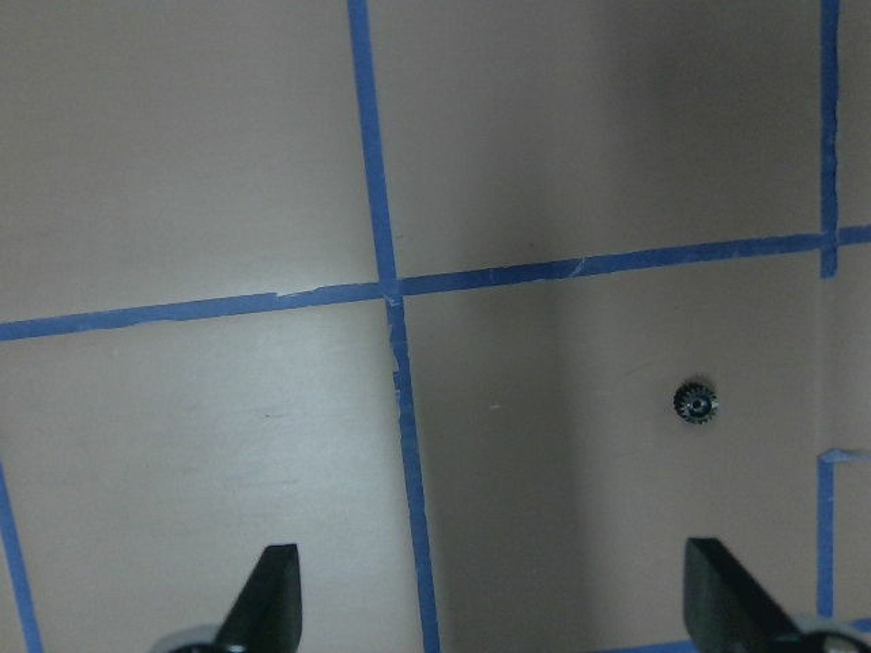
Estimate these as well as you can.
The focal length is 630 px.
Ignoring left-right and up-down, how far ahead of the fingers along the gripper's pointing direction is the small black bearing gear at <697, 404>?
about 0.202 m
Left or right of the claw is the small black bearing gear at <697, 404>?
right
